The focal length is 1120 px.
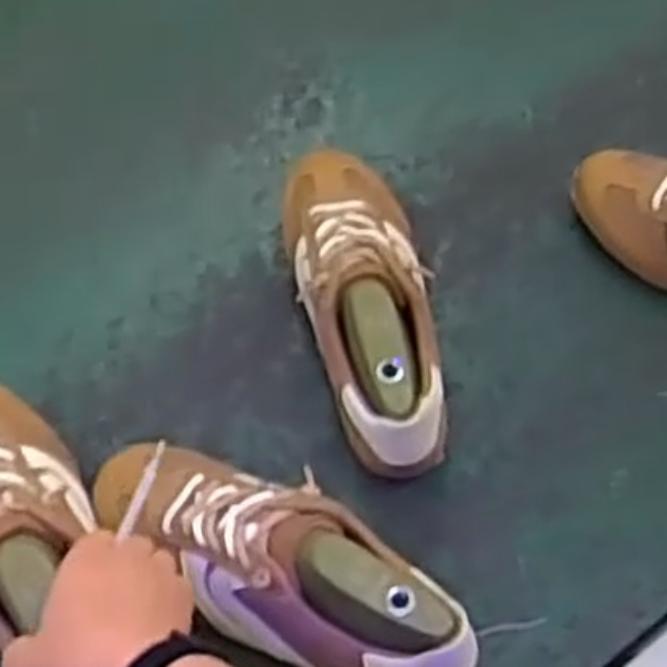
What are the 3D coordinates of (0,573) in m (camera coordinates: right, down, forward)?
(-0.181, 0.132, 0.633)

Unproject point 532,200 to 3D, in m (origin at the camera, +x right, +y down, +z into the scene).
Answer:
(0.159, -0.105, 0.886)

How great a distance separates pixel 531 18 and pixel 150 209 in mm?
401

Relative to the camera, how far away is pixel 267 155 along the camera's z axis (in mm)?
905

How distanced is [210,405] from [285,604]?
195 mm

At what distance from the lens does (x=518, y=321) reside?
81.5cm

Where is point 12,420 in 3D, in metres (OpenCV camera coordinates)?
(-0.204, 0.056, 0.740)

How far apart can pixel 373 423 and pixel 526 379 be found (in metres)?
0.141

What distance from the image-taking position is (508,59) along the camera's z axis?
3.203 ft

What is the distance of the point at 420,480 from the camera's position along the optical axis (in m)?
0.757

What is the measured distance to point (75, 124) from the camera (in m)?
0.952

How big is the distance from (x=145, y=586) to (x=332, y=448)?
0.205m

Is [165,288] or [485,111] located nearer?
[165,288]

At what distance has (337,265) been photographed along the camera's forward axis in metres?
0.744

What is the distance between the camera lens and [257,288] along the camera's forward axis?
83.9cm

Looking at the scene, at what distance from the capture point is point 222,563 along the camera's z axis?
2.174ft

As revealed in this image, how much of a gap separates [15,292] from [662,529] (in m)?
0.505

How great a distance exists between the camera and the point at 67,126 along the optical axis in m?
0.951

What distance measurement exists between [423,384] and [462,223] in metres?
0.191
